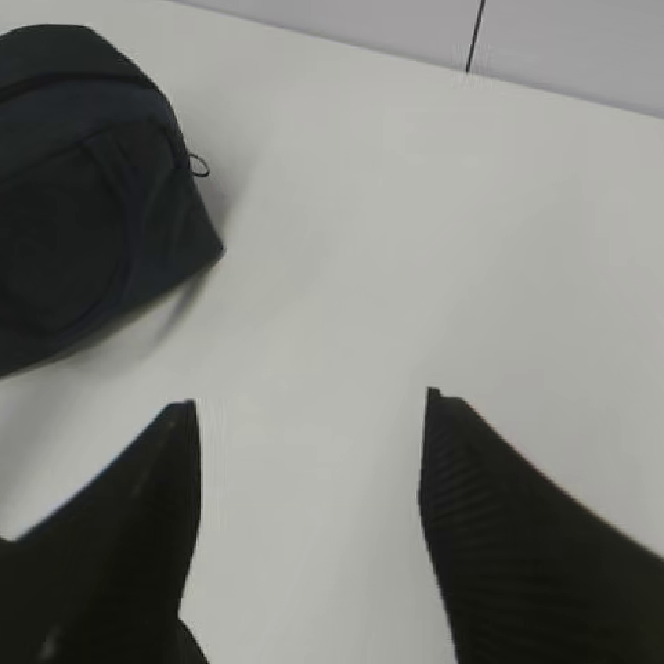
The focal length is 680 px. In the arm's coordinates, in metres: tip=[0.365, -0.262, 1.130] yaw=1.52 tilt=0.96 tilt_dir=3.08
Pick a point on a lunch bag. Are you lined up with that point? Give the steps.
Lunch bag: pixel (28, 194)
Where the gripper would land, going straight down: (296, 638)
Offset right in the image ≈ -0.162 m
Offset up in the image ≈ 0.230 m
Image right, in the arm's axes = (cos(yaw), sin(yaw)) = (cos(1.52), sin(1.52)) = (0.051, 0.999)
Image up, in the arm's axes = (-sin(yaw), cos(yaw)) = (-0.999, 0.051)
Move = offset right × image right + offset up × image up = -0.162 × (0.051, 0.999) + 0.230 × (-0.999, 0.051) = (-0.238, -0.150) m
Goal = tip + move = (0.365, -0.262) + (-0.238, -0.150) = (0.127, -0.412) m
Distance to move = √((-0.238)² + (-0.150)²) = 0.281 m
Lined up (within 0.02 m)? 0.281 ≥ 0.02, so no
